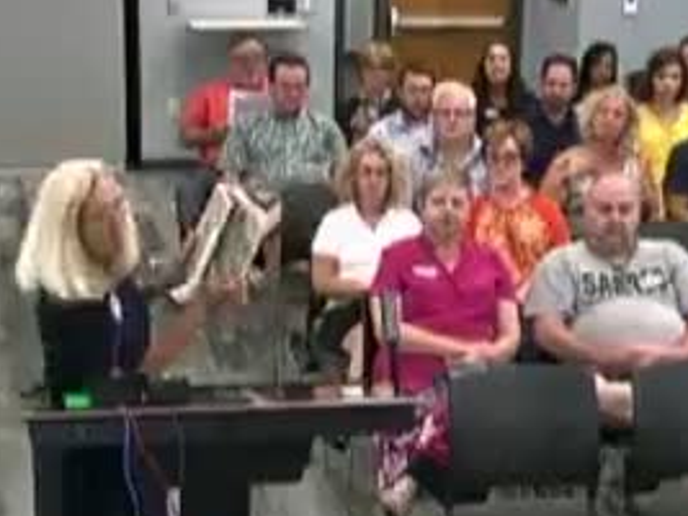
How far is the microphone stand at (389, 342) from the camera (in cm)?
392.5
